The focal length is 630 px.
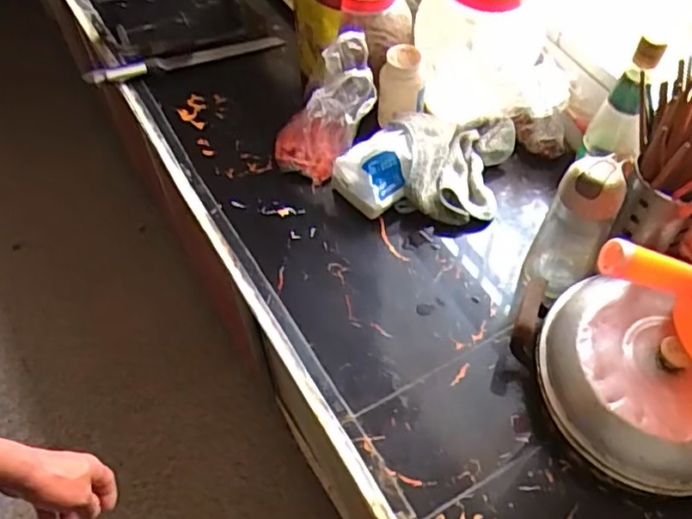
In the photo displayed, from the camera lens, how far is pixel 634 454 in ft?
1.99

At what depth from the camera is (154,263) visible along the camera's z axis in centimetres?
169.3

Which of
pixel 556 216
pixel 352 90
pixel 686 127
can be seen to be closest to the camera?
pixel 686 127

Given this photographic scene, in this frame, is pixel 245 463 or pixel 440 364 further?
pixel 245 463

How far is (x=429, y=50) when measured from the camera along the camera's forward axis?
0.86 metres

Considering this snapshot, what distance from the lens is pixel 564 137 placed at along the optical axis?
2.934 feet

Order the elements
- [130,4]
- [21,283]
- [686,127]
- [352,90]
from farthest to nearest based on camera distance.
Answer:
[21,283]
[130,4]
[352,90]
[686,127]

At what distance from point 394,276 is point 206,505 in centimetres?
81.0

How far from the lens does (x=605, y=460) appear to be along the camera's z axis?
0.63m

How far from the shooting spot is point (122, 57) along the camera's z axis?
1.03m

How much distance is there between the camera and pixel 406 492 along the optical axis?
0.65 metres

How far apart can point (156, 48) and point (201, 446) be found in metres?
0.84

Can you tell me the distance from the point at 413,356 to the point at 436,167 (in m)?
0.27

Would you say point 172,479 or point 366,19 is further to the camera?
point 172,479

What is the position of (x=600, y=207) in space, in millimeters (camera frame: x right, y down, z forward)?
(271, -55, 661)

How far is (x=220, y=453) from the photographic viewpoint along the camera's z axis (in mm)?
1413

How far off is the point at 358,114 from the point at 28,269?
1267mm

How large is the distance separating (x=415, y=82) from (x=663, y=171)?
1.178 feet

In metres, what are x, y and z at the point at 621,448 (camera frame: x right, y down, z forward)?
(0.282, 0.193, 0.616)

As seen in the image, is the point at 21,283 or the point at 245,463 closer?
the point at 245,463

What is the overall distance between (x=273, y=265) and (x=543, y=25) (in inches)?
18.93

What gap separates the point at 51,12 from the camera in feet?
6.72

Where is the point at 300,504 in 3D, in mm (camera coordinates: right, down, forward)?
(-97, 523, 1316)
